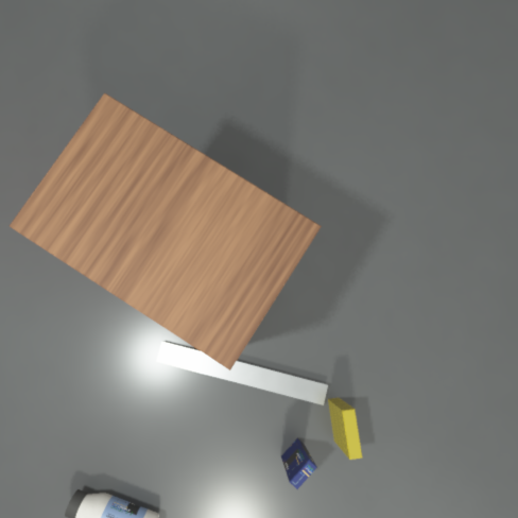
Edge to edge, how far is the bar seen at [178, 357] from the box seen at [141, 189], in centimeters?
1.4
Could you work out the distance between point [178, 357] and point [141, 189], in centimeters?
27.4
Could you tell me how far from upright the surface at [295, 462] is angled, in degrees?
0
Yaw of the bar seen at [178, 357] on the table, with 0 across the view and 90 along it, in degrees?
14
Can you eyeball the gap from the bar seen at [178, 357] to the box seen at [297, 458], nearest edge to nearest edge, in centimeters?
4.8
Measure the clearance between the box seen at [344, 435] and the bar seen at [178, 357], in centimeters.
0.7
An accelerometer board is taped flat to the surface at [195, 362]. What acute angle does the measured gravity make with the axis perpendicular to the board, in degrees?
0
